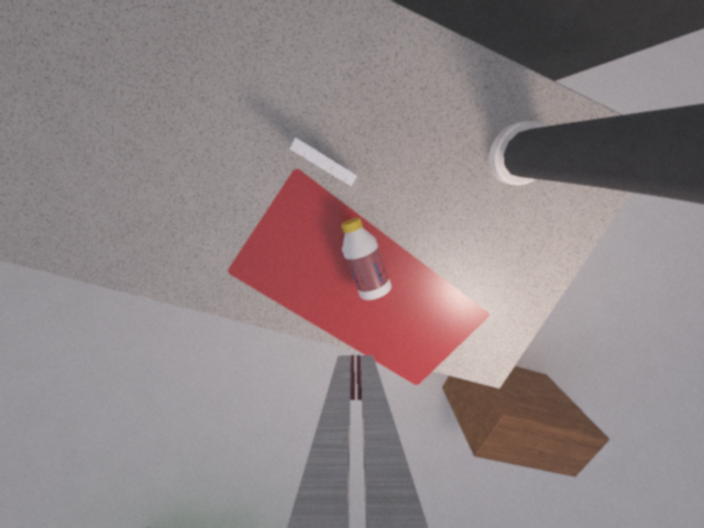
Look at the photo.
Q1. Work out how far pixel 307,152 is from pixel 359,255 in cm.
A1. 16

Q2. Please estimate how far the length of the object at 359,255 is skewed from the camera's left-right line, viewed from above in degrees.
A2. 70

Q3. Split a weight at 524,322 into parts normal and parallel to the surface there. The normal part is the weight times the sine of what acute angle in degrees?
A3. 90

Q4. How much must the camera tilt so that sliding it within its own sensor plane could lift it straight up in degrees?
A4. 69

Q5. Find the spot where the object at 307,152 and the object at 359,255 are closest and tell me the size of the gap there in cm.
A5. 5

